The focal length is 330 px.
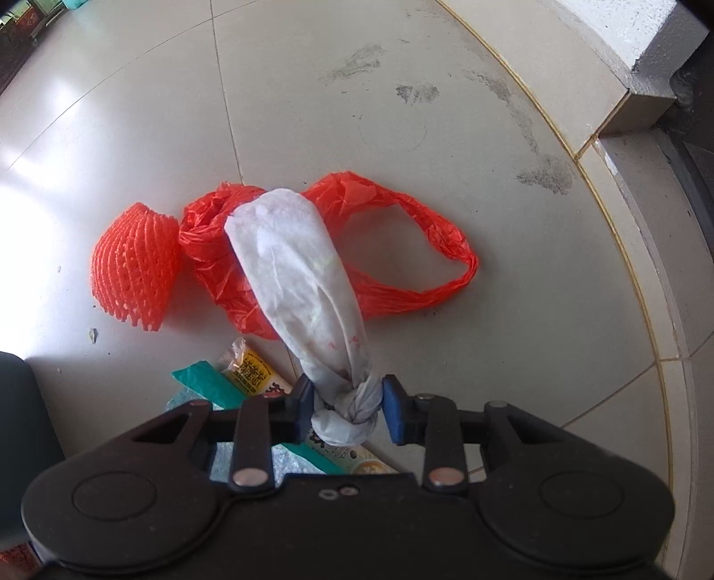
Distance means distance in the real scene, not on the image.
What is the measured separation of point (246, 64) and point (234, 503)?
0.366 metres

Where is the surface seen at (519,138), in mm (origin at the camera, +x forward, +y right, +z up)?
(227, 138, 137)

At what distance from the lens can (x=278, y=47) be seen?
0.267 m

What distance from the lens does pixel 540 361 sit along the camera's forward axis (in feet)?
0.652

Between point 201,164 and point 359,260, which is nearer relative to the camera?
point 359,260

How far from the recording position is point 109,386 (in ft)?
0.720

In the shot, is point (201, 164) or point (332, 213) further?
point (201, 164)

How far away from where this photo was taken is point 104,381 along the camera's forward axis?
22.1 centimetres

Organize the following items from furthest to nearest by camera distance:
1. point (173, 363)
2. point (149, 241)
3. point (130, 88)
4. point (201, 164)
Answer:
1. point (130, 88)
2. point (201, 164)
3. point (173, 363)
4. point (149, 241)

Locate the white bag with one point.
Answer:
(295, 277)

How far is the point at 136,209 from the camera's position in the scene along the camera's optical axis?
0.655 feet

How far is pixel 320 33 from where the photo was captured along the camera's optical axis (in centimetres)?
26.7

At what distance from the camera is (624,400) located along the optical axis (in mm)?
186

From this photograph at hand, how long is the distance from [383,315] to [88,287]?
0.263 m

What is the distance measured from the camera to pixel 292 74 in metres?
0.257

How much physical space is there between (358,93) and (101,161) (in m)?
0.280

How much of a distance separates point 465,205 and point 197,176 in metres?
0.213

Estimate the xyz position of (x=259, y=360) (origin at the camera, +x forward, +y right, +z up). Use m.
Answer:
(0.205, -0.058, -0.035)
